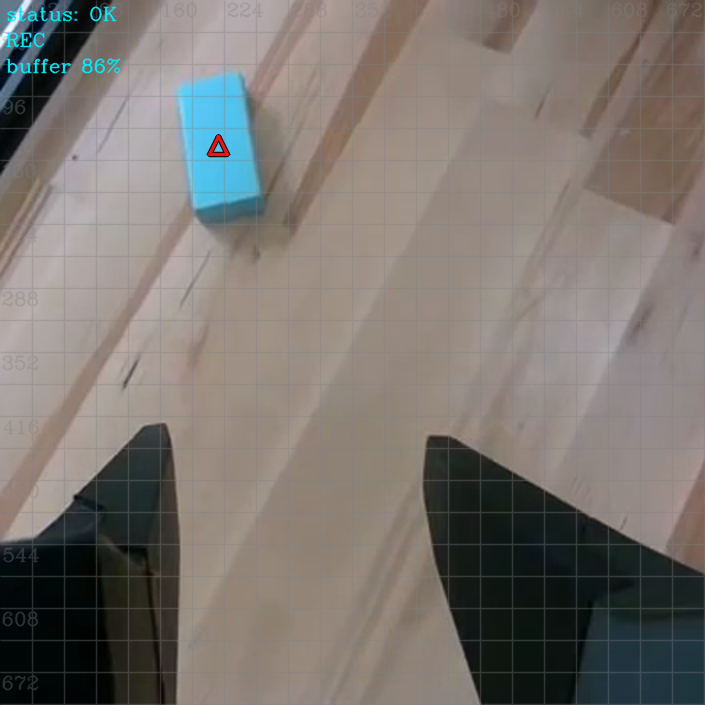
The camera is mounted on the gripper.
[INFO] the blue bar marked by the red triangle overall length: 0.06 metres.
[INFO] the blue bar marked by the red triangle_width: 0.03 metres.
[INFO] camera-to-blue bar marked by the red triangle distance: 0.26 metres.
